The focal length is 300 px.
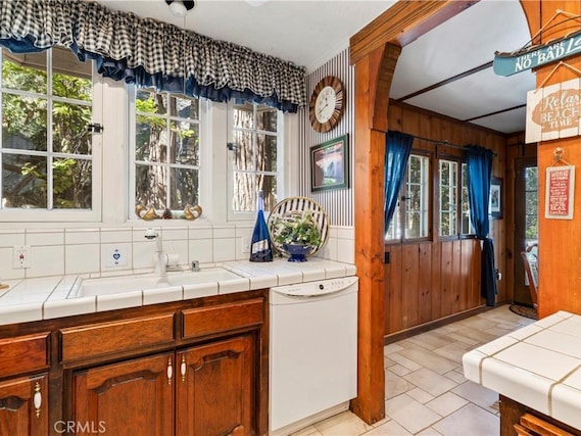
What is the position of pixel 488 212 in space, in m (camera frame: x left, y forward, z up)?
(-2.60, 3.91, 0.07)

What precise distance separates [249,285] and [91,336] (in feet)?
2.31

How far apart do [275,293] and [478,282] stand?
3.43 m

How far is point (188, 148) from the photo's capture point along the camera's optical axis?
2132mm

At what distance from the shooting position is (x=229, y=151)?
2.23 meters

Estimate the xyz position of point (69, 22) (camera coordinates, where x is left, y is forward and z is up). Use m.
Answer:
(1.17, 1.58, 1.04)

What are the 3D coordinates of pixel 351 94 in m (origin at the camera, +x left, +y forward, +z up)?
(-0.41, 2.00, 0.83)

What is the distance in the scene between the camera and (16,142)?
1637 millimetres

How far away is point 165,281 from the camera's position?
5.72ft

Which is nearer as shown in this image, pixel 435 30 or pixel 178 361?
pixel 178 361

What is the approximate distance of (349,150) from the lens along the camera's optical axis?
6.59 ft

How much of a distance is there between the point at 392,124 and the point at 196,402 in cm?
287

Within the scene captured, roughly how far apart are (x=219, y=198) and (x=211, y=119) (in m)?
0.57

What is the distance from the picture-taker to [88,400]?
124cm

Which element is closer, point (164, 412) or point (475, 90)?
point (164, 412)

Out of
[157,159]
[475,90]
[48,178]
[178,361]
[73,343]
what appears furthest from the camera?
[475,90]

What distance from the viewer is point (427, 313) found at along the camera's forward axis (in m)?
3.34

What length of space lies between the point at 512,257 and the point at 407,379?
302 cm

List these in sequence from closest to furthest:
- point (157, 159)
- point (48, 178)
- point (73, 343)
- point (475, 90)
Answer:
point (73, 343) < point (48, 178) < point (157, 159) < point (475, 90)

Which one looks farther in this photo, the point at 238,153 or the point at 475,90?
the point at 475,90

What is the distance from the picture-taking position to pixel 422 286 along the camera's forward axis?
3.28 metres

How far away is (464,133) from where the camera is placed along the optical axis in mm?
3716

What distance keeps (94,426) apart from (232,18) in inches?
86.6
